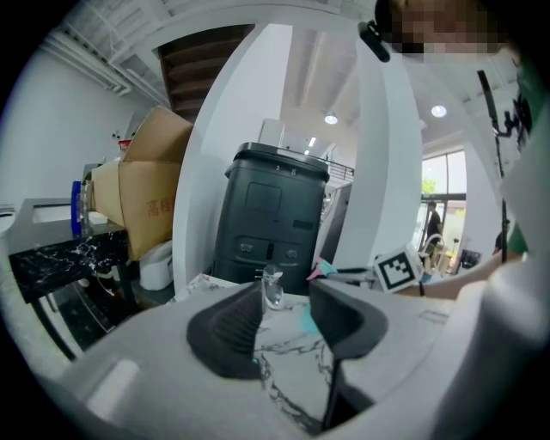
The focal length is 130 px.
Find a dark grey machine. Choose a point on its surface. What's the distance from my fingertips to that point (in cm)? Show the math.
Where the fingertips would meet: at (288, 278), depth ≈ 11.0 cm
Dark grey machine: at (271, 215), depth ≈ 60.2 cm
Forward = object depth - fingertip depth = 60.2 - 11.0 = 49.2 cm
Right of the fingertips ≈ -4.5 cm
Down from the fingertips ≈ -6.9 cm
Straight-line distance = √(forward² + right² + down²) = √(49.2² + (-4.5)² + (-6.9)²) = 49.9 cm
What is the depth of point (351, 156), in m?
5.33
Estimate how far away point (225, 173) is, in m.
0.67
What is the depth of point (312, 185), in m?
0.64
